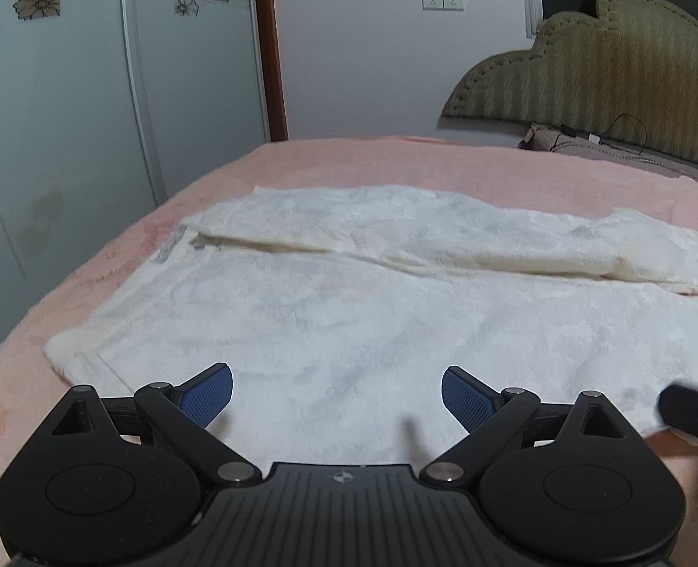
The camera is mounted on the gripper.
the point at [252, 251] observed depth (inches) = 13.3
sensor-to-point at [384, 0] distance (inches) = 46.3
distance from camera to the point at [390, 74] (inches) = 53.8
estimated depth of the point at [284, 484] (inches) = 2.2
